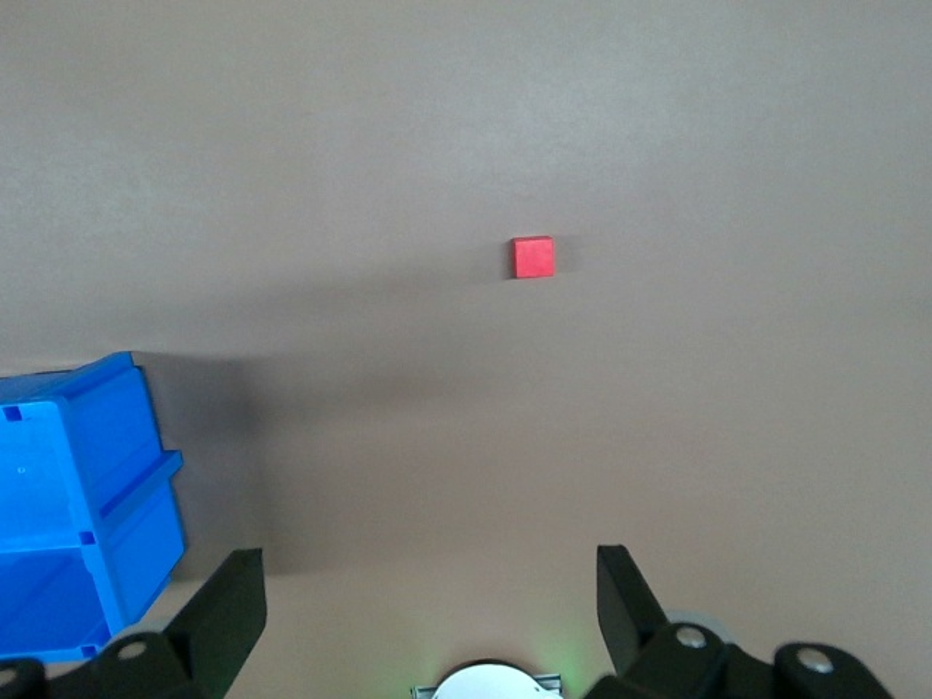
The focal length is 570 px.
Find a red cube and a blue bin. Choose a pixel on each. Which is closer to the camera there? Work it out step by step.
Red cube: pixel (533, 258), depth ≈ 52.3 cm
Blue bin: pixel (86, 494), depth ≈ 45.9 cm
Compare the depths: 45.9 < 52.3
Answer: blue bin
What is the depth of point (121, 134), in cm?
52.3
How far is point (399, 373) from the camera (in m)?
0.588
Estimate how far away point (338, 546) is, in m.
0.645
